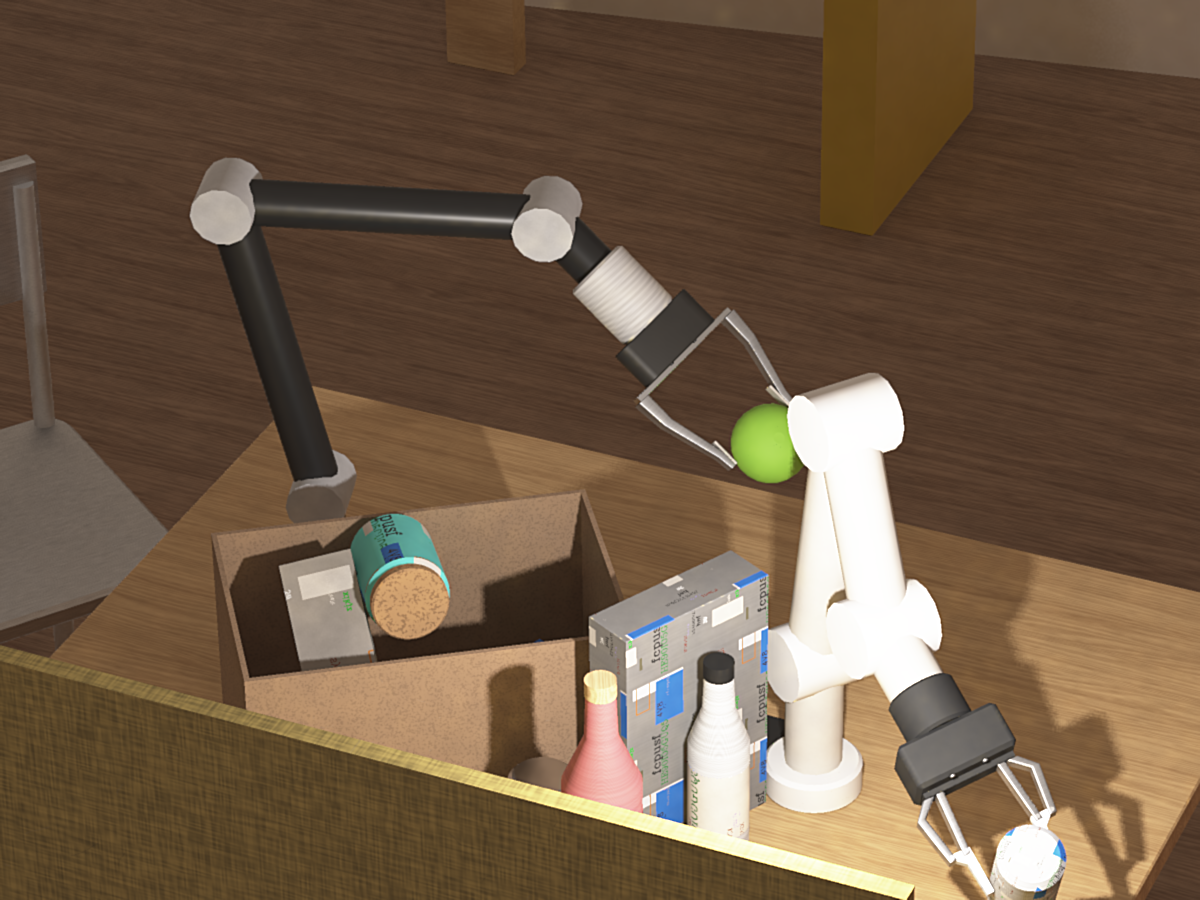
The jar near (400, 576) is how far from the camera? 440 cm from the camera.
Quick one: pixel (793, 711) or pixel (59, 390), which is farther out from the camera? Pixel (59, 390) is more distant.
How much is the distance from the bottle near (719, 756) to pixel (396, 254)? Best guess: 300 cm.
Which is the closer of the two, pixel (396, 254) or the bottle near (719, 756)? The bottle near (719, 756) is closer to the camera.
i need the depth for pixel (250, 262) 455 cm or so.
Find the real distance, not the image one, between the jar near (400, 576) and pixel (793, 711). I get 41 cm.
